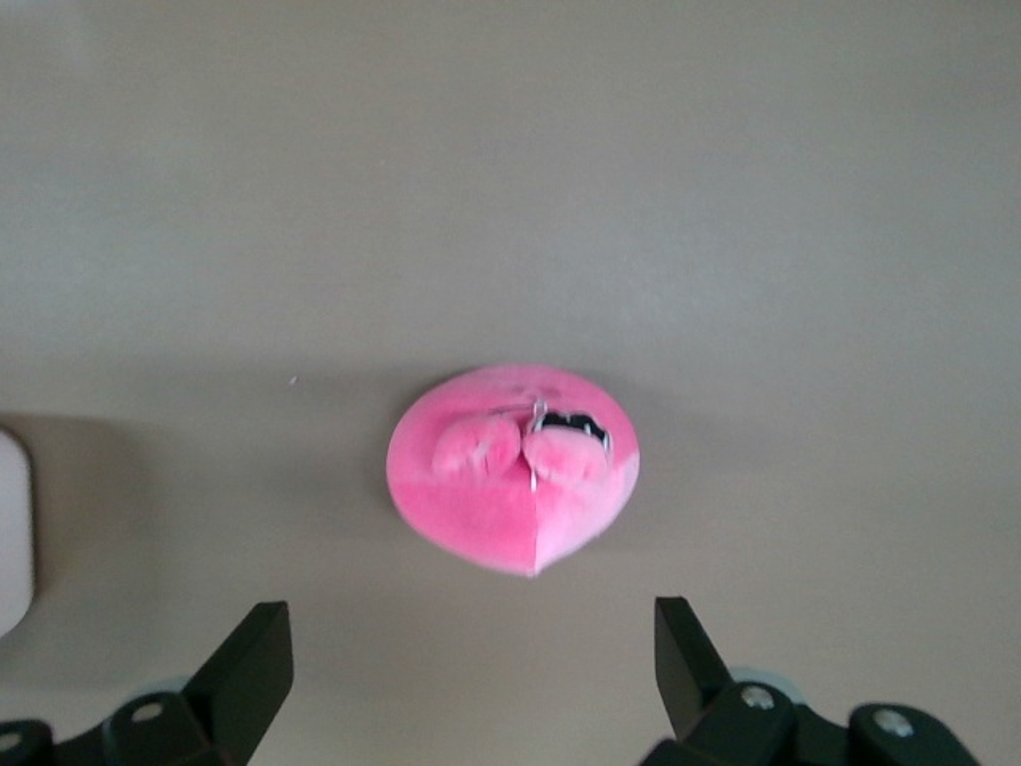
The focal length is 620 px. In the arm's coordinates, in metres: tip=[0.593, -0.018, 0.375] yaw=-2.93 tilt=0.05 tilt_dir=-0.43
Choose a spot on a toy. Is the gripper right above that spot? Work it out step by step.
Toy: pixel (512, 463)
Spot straight below the gripper: (507, 451)
Offset right in the image: about 0.003 m
Offset up in the image: about -0.009 m
Image right, in the arm's axes = (cos(yaw), sin(yaw)) = (cos(-2.93), sin(-2.93)) = (-0.978, -0.210)
Image up, in the arm's axes = (-sin(yaw), cos(yaw)) = (0.210, -0.978)
Move = offset right * image right + offset up * image up = 0.003 * (-0.978, -0.210) + (-0.009) * (0.210, -0.978) = (-0.005, 0.008) m
Goal = tip + move = (0.593, -0.018) + (-0.005, 0.008) = (0.588, -0.010) m
Length of the move = sqrt((-0.005)^2 + 0.008^2) = 0.009 m
Lined up (within 0.02 m)? 0.009 < 0.02, so yes
